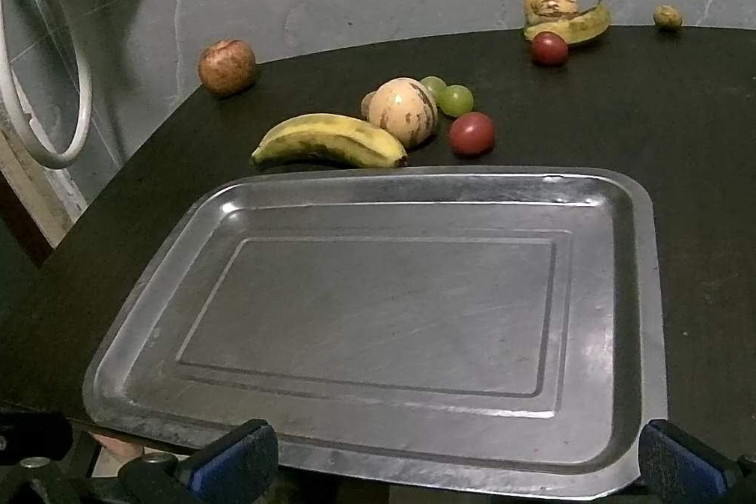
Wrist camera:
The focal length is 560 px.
(1) To separate the yellow banana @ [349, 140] from the red tomato @ [470, 133] by inserting the gripper between them, on which side of the yellow banana does it enter in the image, right or left?
Solution: Right
(2) If a claw at its widest opening fit the metal tray @ [465, 329] with no room to spare, could it pick up the yellow banana?
Solution: Yes
